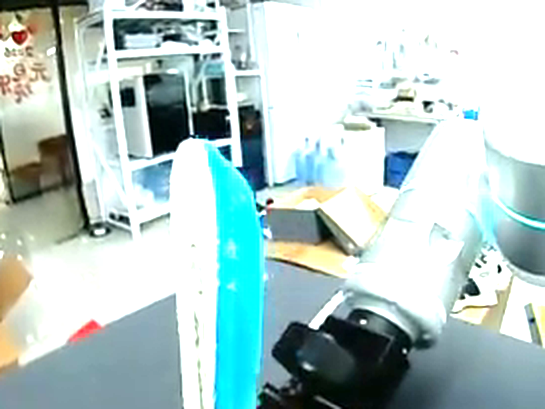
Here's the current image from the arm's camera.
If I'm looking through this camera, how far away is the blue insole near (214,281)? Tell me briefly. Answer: Roughly 8 cm from the viewpoint.
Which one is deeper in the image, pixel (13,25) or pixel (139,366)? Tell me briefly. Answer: It's pixel (13,25).
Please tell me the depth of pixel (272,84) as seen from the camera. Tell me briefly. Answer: That's 392 cm.
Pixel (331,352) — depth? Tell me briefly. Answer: Depth: 26 cm.
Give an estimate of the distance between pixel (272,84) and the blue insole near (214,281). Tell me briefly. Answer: Around 401 cm, point to point.
